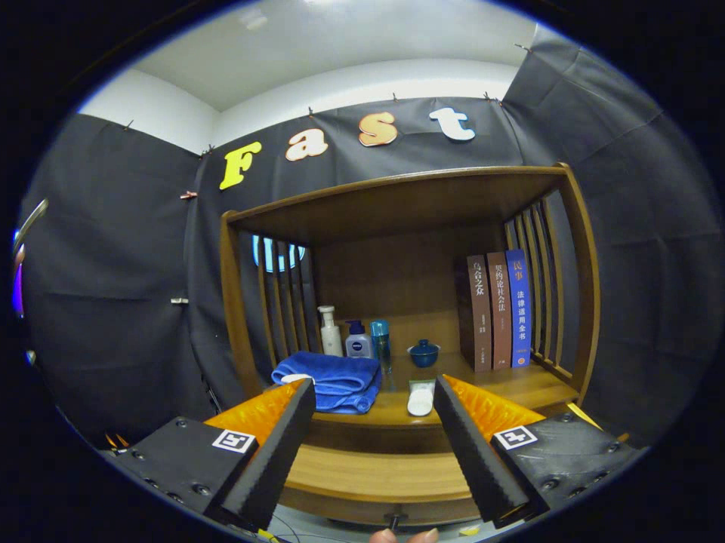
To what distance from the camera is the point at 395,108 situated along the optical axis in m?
1.06

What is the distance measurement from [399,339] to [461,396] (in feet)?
1.74

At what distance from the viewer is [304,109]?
121.3cm

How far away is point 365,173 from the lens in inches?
41.28

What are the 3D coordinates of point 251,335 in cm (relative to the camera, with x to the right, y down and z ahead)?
(-54.9, 35.3, 109.6)

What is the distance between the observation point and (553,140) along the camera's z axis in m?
0.68

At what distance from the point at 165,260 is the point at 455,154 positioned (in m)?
1.60

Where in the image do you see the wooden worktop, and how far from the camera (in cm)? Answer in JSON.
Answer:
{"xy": [528, 385], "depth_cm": 30.4}

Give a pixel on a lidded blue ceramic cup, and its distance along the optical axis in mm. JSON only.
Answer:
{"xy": [424, 352], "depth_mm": 495}

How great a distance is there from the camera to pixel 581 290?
234 millimetres

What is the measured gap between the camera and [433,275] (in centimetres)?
61.0

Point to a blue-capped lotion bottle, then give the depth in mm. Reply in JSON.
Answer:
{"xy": [359, 341], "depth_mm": 540}

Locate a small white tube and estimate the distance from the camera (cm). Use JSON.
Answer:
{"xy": [421, 400], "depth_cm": 31.9}

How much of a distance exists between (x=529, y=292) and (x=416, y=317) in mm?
296

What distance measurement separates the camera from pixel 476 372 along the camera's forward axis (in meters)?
0.41

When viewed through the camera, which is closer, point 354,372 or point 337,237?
point 354,372

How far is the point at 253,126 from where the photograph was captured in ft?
4.23

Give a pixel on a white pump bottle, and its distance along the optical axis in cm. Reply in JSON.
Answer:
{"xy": [331, 332], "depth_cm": 53.7}

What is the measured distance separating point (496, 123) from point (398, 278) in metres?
1.17

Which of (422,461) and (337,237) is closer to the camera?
(422,461)

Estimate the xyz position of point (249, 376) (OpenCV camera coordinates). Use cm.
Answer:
(-19.4, 20.1, 35.1)

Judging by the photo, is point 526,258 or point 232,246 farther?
point 526,258

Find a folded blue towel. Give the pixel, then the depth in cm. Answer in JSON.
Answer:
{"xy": [331, 379], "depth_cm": 36.2}
